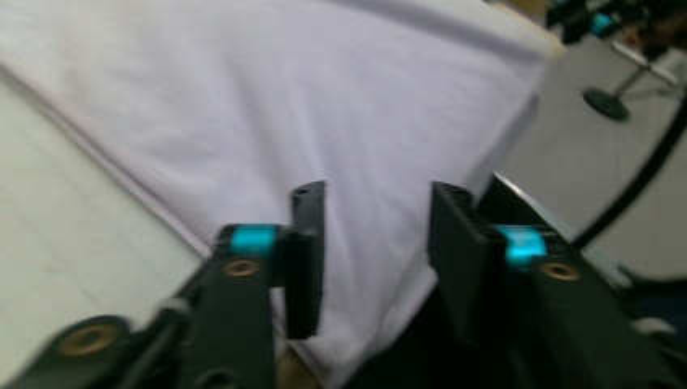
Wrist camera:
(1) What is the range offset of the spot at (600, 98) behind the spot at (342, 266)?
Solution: 2.02 metres
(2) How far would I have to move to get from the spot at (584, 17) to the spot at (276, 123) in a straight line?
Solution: 0.28 metres
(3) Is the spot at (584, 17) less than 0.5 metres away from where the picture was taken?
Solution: yes
